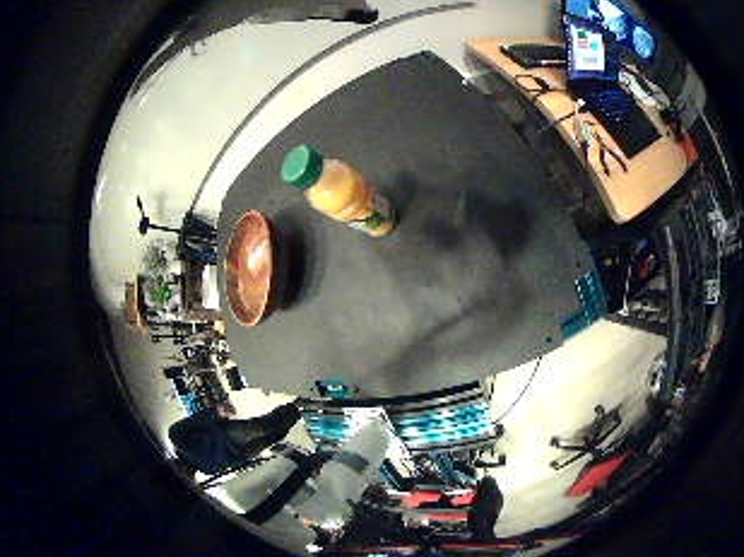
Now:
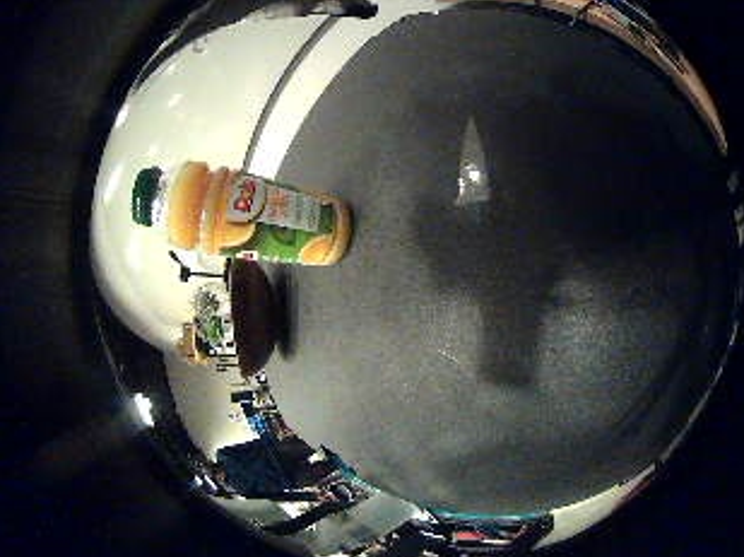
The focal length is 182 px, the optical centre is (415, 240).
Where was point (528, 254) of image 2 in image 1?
[473, 244]
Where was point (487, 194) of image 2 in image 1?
[464, 222]
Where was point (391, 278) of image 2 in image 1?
[419, 246]
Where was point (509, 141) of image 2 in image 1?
[476, 205]
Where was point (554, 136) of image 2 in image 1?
[492, 208]
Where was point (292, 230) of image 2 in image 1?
[382, 216]
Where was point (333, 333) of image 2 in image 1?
[371, 275]
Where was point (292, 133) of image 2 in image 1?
[301, 110]
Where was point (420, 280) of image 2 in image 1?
[434, 248]
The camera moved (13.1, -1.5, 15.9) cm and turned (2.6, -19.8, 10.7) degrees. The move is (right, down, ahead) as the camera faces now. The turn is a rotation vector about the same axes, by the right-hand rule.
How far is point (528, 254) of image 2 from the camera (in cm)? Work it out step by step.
Same point in image 1: (473, 244)
Lens distortion: too large to triangulate
Estimated depth ≈ 7.9 cm
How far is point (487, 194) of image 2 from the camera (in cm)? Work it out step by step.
Same point in image 1: (464, 222)
Lens distortion: small
With the camera's turn undone = (464, 222) rotated by (-2.6, 19.8, -10.7) degrees = (536, 211)
Shift in x = 536 - 487 = 49 px
Pixels from centre = 536 - 415 = 121 px
Depth = (focal length · move right - pixels from centre · move ahead) / shift = (182 · 13.1 - 121 · 15.9) / 49 = (2384.2 - 1923.9) / 49 = 460.3 / 49 = 9.4 cm
